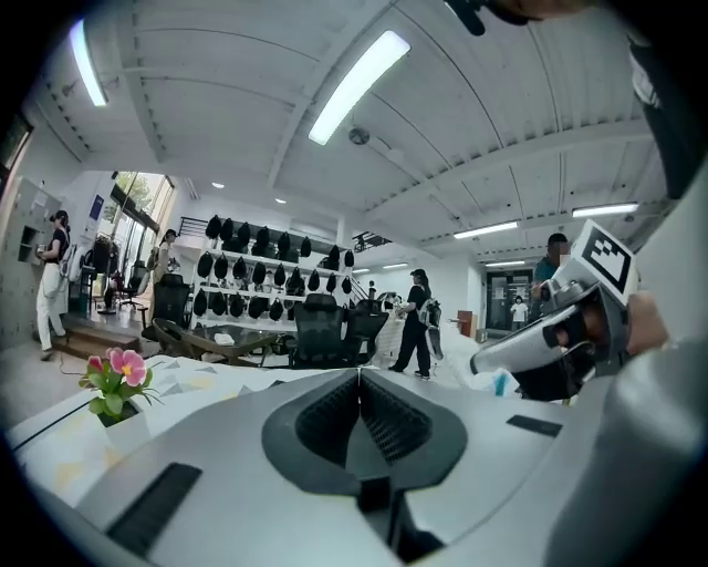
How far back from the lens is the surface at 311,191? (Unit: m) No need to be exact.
It's 2.62 meters away.

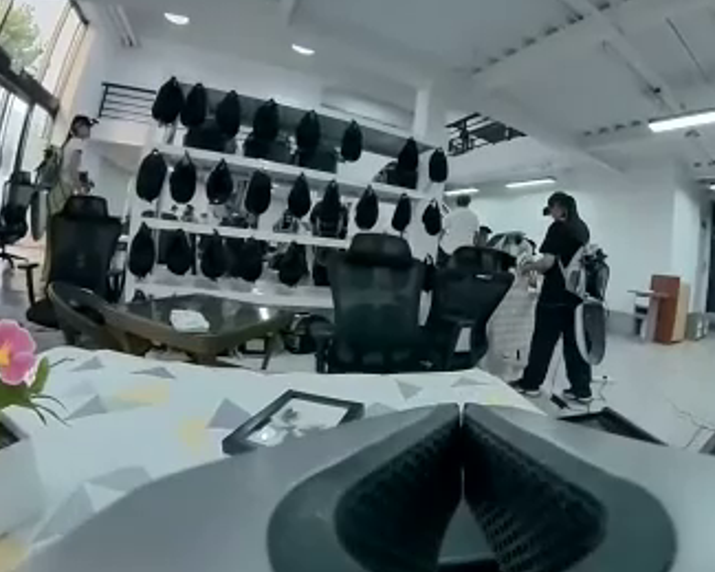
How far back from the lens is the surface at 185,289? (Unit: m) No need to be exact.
It's 1.93 meters away.

